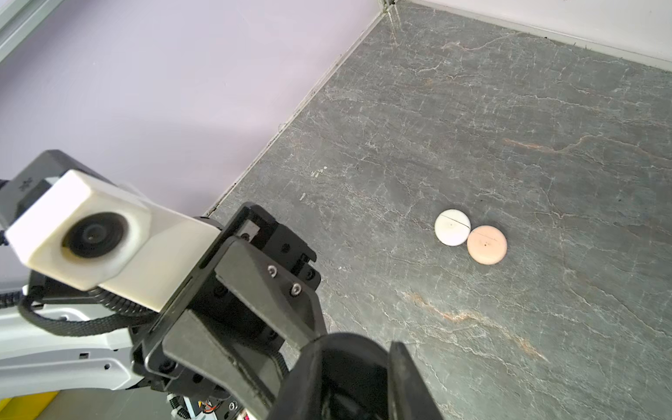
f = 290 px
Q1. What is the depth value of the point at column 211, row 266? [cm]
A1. 16.5 centimeters

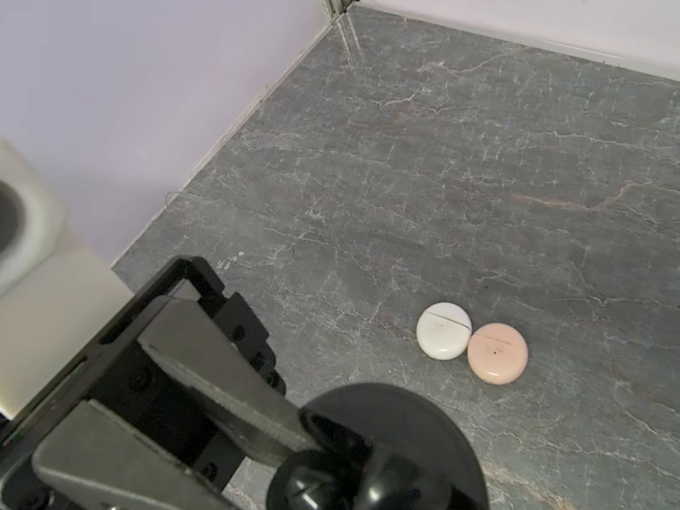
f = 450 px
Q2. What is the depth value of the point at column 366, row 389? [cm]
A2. 10.5 centimeters

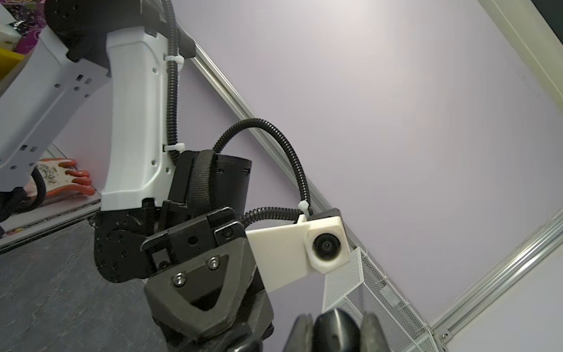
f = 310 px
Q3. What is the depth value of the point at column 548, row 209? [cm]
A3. 64.9 centimeters

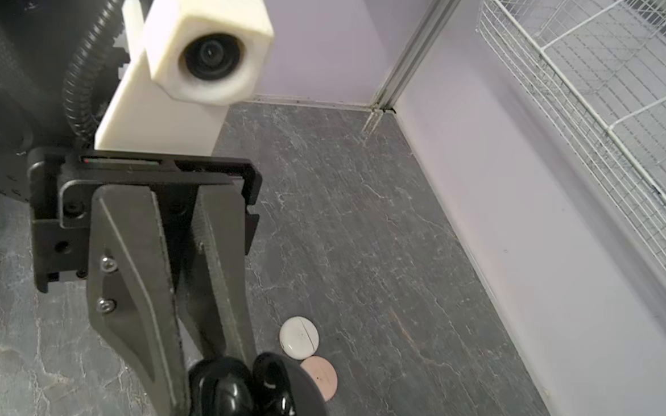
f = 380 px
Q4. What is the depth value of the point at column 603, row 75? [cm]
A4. 57.1 centimeters

